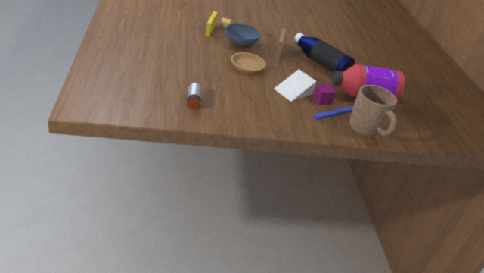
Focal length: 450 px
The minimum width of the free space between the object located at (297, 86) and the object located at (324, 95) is 0.8 centimeters.
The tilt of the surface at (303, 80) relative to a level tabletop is 26 deg.
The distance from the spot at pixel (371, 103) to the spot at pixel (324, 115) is 9.9 centimeters.
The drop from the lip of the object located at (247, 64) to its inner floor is 1.0 centimeters.
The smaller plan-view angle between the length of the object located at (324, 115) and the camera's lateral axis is 30 deg.
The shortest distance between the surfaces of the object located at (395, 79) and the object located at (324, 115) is 1.9 centimeters.
